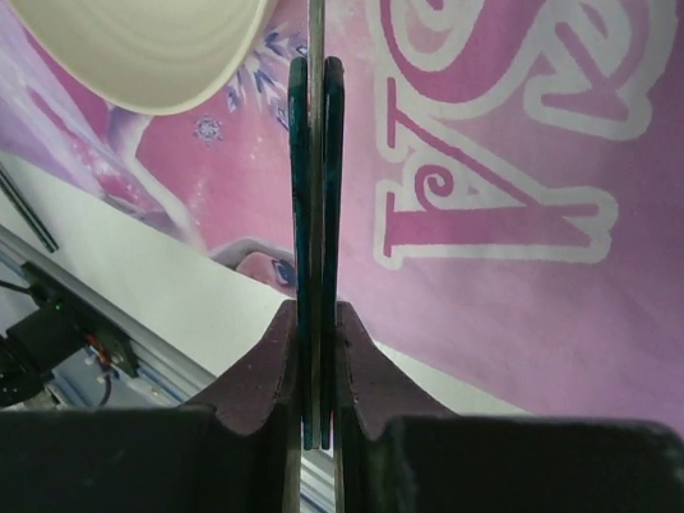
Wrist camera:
> Which is closer: pixel (402, 374), pixel (175, 352)?
pixel (402, 374)
> Which is closer: pixel (371, 52), pixel (146, 272)?
pixel (371, 52)
> Which is closer: pixel (637, 308), pixel (319, 212)?
pixel (319, 212)
> What's the z-distance of pixel (109, 60) from the camera (centimetres)?
20.7
